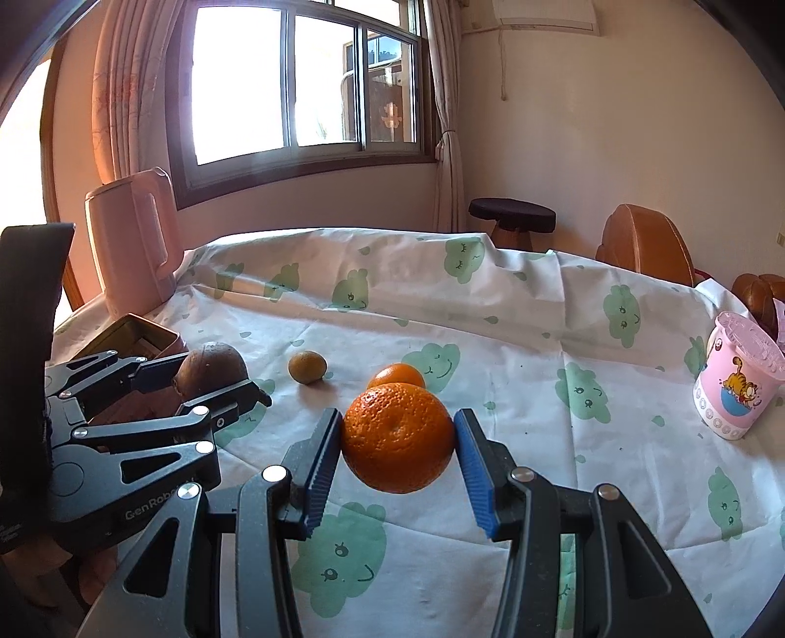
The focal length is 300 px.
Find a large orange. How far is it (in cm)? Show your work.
Pixel: (396, 435)
Opposite edges: (342, 438), (454, 438)
Span in pixels = 454 − 342 = 112 px
True span ≈ 4.2 cm
Depth = focal length × true span / span in pixels = 300 × 4.2 / 112 = 11.2 cm
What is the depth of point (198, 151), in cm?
87.5
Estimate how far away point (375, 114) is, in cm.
152.5
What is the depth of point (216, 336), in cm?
28.1
